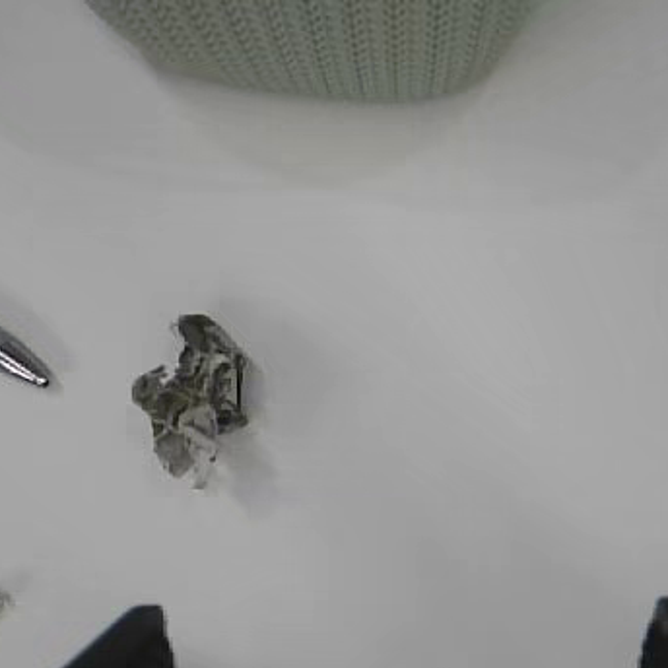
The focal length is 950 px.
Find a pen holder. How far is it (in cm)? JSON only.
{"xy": [352, 49], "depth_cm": 25.6}
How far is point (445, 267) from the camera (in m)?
0.291
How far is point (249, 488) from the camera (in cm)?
27.9
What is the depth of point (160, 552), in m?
0.276
